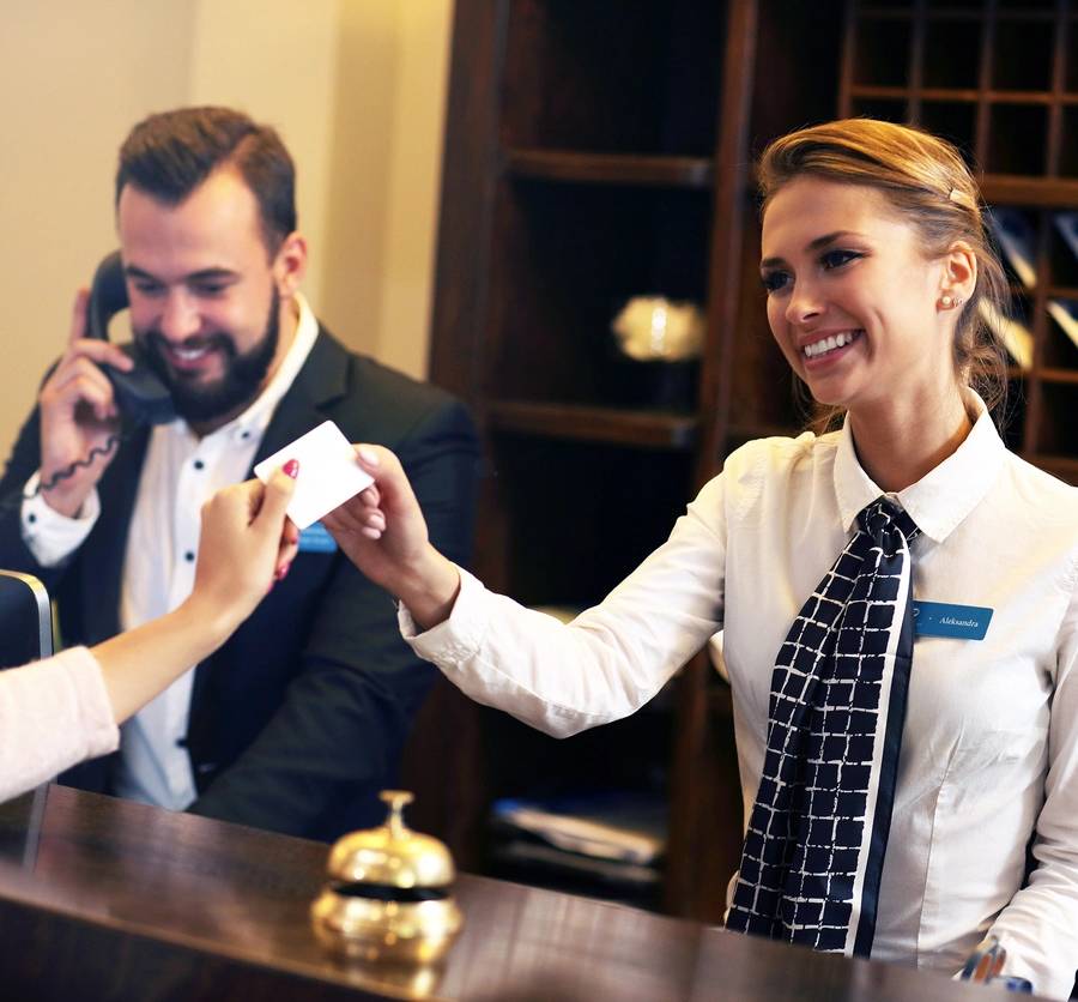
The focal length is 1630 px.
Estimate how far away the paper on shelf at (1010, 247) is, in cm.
310.9
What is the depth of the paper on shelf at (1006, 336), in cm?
306.1
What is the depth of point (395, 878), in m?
1.268
